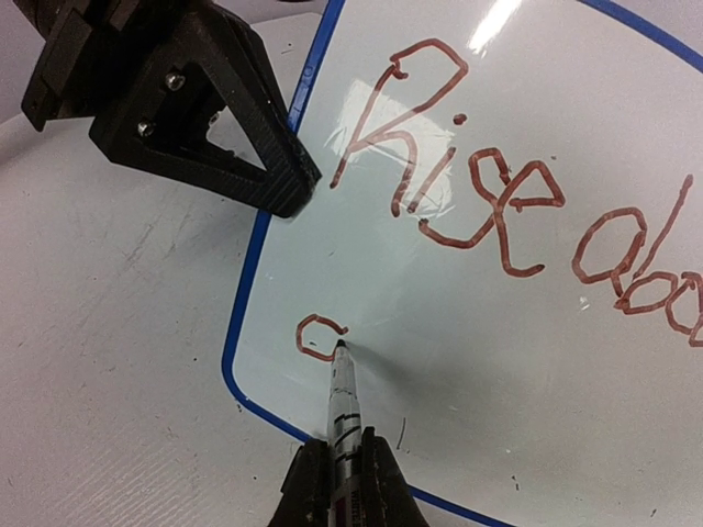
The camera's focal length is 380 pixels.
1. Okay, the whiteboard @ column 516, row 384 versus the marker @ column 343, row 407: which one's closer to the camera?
marker
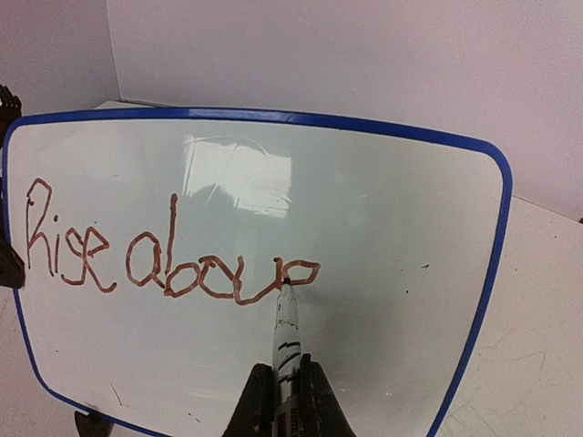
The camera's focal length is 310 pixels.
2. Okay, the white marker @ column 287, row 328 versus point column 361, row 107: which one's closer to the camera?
white marker @ column 287, row 328
